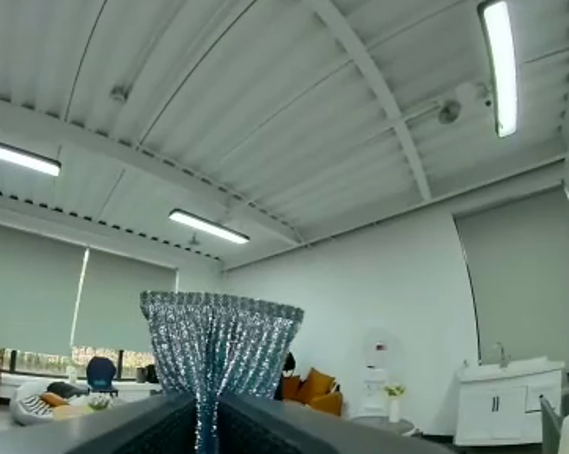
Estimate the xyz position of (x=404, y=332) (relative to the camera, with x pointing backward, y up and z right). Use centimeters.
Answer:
(-258.6, -113.0, 144.8)

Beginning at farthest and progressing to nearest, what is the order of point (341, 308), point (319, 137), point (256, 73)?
point (341, 308)
point (319, 137)
point (256, 73)

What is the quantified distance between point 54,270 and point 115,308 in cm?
113.6

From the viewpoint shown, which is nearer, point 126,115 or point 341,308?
point 126,115

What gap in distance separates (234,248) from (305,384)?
8.434 ft

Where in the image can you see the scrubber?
(212, 347)

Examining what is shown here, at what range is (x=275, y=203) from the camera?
306.6 cm

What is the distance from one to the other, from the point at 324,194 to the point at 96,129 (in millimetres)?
2487

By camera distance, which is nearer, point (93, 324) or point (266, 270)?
point (93, 324)

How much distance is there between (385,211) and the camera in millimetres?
3122

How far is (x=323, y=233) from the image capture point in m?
3.578

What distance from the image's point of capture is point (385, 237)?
3171 mm

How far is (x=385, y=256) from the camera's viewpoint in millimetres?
3077

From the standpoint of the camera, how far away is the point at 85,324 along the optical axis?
244.3 cm

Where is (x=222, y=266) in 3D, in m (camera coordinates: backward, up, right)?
(-4.765, -0.802, -1.267)

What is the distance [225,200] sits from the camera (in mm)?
2711

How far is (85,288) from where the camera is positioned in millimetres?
2626

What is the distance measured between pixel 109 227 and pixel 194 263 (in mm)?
1732
